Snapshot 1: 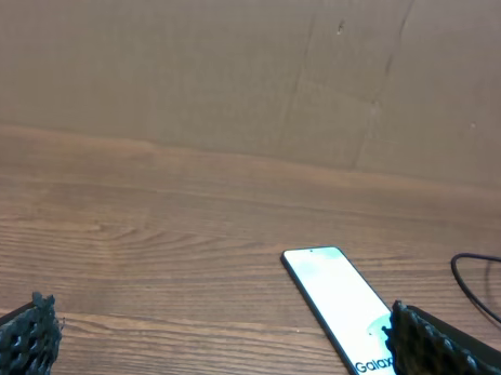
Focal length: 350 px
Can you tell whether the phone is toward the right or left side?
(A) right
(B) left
A
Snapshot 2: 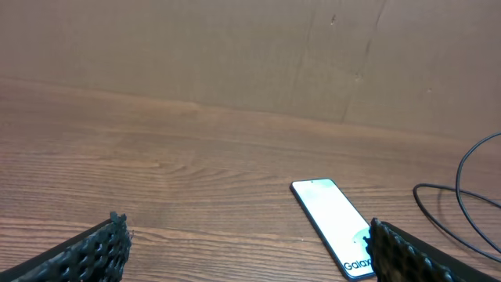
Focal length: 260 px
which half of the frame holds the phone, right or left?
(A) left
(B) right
B
